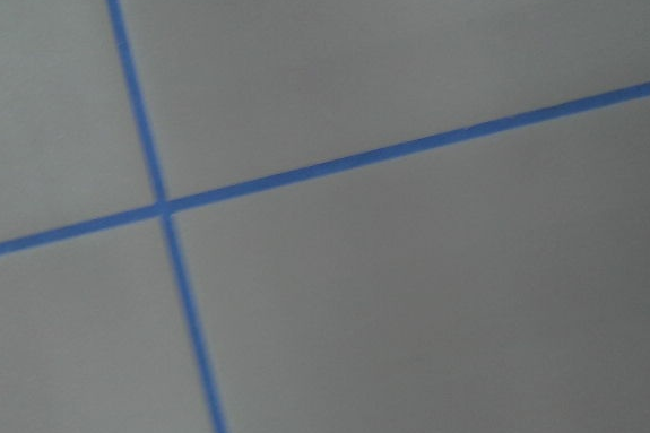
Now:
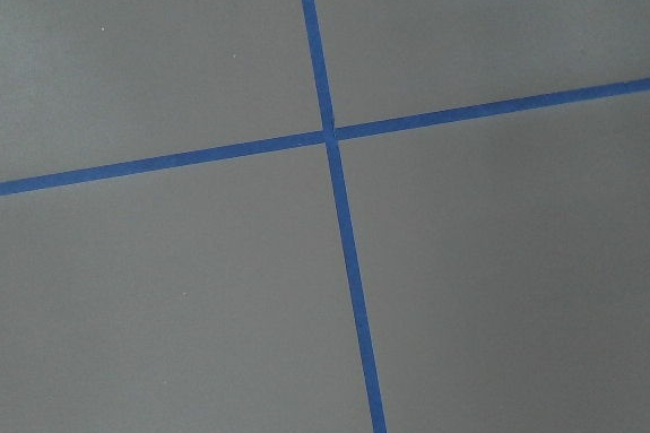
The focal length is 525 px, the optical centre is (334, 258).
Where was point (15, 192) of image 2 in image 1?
out of view
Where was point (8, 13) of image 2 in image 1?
out of view
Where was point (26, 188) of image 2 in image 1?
out of view
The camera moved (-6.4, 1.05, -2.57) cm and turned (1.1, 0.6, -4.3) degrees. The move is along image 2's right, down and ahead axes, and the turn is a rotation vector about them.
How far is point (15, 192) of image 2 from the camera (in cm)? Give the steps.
In image 1: out of view, so can't triangulate
Estimated depth ≈ 40.5 cm
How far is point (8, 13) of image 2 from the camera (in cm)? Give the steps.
In image 1: out of view, so can't triangulate
Estimated depth ≈ 40.9 cm
